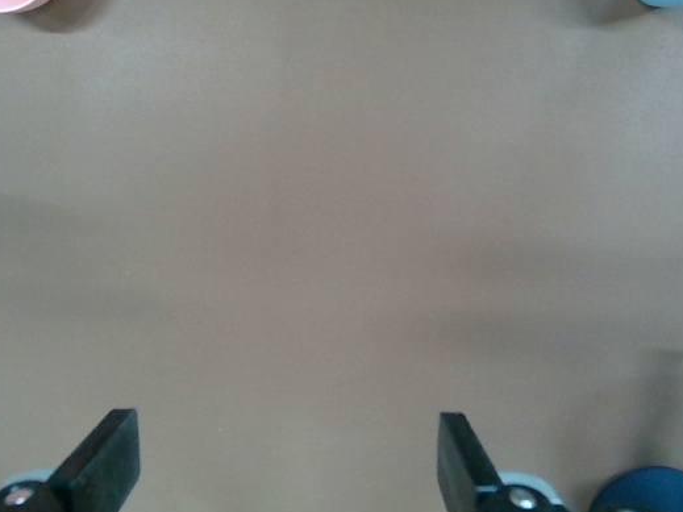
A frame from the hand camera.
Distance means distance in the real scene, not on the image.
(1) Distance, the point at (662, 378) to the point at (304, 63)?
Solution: Close to 53.6 cm.
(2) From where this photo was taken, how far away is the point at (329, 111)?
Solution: That's 52.6 cm.
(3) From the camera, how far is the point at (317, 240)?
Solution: 56.3 cm from the camera.
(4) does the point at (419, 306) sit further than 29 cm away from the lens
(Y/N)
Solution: Y
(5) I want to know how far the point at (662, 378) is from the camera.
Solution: Depth: 59.7 cm.
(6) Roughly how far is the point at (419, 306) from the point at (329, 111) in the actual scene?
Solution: Just about 23.6 cm.
